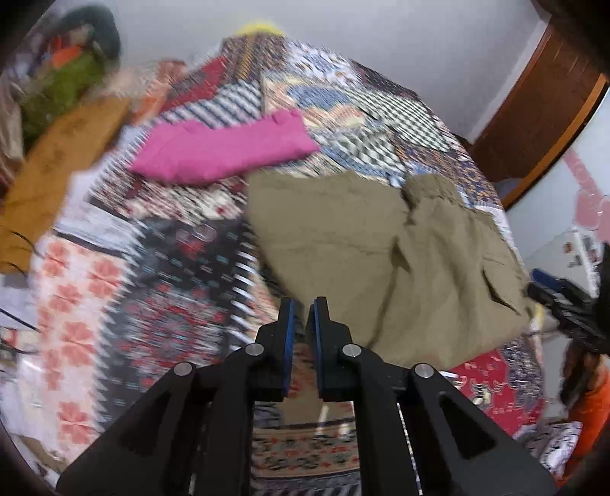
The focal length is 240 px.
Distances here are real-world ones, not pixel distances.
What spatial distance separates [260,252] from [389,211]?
4.95 inches

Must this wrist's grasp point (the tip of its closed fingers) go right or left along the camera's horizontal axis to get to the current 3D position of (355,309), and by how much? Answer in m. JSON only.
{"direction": "right", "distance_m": 0.031}

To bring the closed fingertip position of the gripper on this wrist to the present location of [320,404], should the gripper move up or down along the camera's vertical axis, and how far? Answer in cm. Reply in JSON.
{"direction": "down", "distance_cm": 6.2}

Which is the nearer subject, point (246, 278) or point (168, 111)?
point (246, 278)

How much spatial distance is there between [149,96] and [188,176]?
57.3 cm

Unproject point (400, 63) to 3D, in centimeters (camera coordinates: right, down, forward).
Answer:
(65.9, -126.5, 116.1)

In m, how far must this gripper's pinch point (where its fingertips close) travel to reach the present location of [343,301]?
0.026

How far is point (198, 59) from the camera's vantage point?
0.449 meters

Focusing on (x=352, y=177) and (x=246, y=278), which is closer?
(x=246, y=278)

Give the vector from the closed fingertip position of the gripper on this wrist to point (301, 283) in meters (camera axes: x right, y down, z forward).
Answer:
(-0.003, -0.012, 0.013)

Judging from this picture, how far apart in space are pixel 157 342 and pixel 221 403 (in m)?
0.138

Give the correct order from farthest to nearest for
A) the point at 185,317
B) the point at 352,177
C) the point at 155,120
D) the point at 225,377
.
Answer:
the point at 155,120 > the point at 352,177 > the point at 185,317 > the point at 225,377

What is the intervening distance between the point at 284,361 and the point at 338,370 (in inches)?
0.74

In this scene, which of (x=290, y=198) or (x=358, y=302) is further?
(x=290, y=198)

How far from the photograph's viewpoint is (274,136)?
0.295 m

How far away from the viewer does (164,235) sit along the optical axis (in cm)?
20.7

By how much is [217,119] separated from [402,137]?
36.6 cm

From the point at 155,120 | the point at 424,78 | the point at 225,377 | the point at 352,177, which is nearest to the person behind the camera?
the point at 225,377

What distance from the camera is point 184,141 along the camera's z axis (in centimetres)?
27.8

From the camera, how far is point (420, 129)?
458 millimetres

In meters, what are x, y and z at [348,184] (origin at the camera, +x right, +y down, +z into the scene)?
(0.040, -0.058, 0.212)

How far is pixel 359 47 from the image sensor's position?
1.058m

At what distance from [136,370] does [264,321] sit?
0.381 feet

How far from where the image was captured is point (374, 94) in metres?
0.485

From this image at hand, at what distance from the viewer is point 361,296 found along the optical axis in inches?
5.73

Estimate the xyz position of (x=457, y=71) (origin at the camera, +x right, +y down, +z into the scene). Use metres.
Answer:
(1.193, -1.375, 1.158)

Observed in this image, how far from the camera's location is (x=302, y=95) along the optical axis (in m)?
0.374
